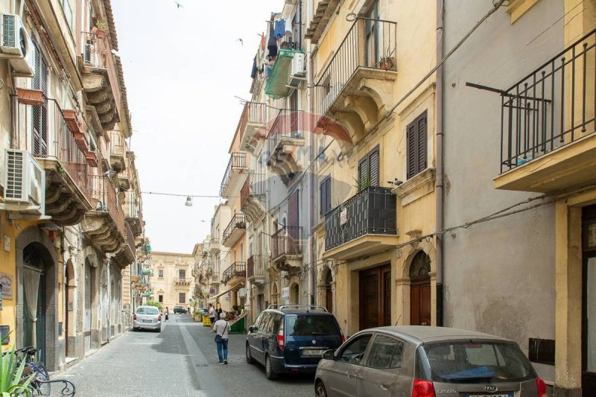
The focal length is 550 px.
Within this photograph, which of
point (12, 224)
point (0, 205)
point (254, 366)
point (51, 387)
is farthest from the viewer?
point (254, 366)

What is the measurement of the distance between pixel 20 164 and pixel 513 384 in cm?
723

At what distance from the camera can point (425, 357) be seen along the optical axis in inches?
223

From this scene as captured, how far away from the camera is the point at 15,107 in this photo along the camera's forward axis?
9.34 meters

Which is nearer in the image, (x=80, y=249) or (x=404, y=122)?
(x=404, y=122)

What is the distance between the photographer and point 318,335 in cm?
1222

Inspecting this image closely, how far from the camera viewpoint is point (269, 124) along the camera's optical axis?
27.8 meters

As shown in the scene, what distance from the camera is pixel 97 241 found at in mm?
18984

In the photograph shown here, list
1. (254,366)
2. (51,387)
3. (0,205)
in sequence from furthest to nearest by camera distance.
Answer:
(254,366), (51,387), (0,205)

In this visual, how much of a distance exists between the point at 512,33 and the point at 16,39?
24.4 ft

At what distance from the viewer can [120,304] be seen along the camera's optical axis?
31.4 meters

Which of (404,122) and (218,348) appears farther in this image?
(218,348)

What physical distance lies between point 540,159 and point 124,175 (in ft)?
87.6

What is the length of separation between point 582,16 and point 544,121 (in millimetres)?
1432

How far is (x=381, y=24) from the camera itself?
1393 cm

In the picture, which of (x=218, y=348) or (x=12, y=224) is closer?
(x=12, y=224)

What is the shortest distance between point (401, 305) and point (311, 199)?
814 centimetres

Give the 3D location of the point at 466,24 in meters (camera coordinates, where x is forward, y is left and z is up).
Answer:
(10.09, -3.10, 3.19)

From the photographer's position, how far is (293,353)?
11938 millimetres

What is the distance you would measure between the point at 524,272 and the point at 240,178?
3260 centimetres

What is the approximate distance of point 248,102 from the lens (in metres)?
24.2

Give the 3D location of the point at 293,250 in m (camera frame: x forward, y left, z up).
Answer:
(21.48, 0.19, -2.04)

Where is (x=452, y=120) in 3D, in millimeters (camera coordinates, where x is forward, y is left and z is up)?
(10523, -2964, 1500)
